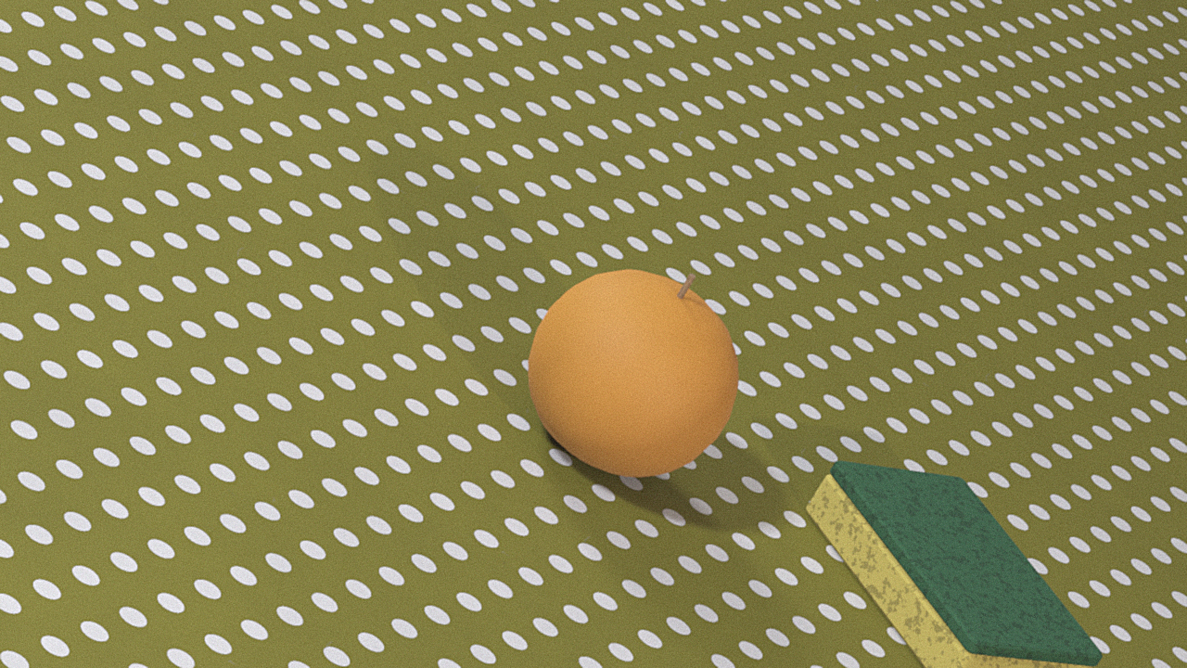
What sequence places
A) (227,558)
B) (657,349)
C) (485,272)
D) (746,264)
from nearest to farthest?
(227,558), (657,349), (485,272), (746,264)

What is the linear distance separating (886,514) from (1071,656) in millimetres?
89

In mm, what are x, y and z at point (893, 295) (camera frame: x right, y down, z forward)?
(131, -17, 2057)

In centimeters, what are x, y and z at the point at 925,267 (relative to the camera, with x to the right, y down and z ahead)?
(14.8, -2.9, 210.0)

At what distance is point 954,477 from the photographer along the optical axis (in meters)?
1.868

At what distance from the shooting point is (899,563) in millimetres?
1795

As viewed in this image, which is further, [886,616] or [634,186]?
[634,186]

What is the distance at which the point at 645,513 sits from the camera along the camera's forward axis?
177.0 centimetres

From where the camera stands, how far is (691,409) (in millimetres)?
1745

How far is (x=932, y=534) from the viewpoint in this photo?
181.5cm

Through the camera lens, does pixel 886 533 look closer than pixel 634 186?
Yes

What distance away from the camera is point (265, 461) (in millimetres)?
1659

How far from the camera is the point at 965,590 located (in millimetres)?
1789

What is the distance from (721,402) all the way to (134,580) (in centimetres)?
29.2

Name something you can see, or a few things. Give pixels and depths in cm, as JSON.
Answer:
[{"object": "sponge", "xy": [945, 571], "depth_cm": 179.4}]

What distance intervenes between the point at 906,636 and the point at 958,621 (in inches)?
1.08

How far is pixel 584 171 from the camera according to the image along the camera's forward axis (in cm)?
200.2

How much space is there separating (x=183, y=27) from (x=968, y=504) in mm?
374
